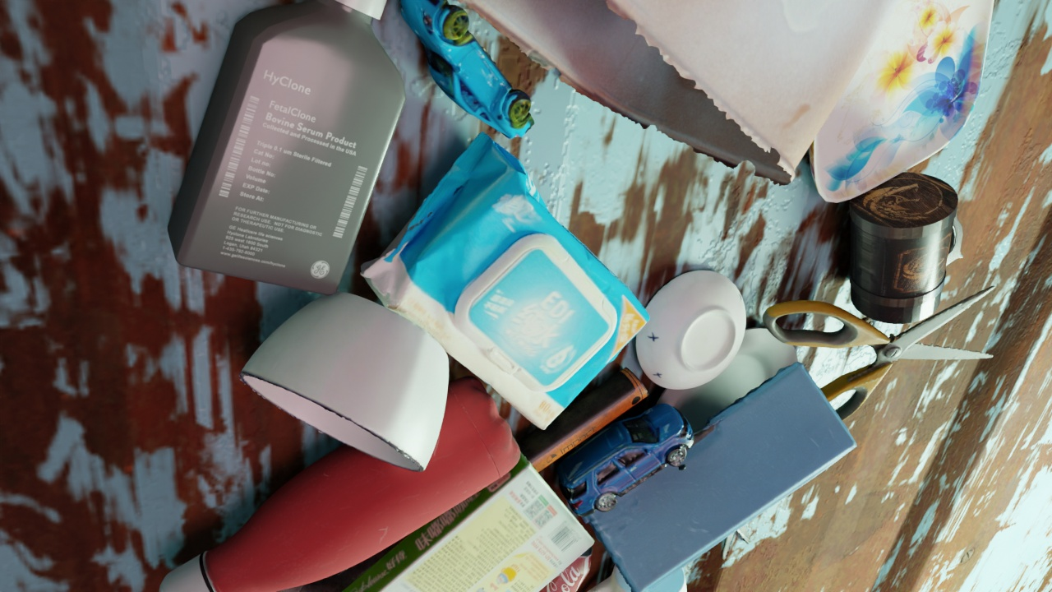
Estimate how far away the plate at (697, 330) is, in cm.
60.7
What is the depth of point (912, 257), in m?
0.61
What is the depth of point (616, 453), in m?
0.59
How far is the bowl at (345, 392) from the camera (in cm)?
43.3
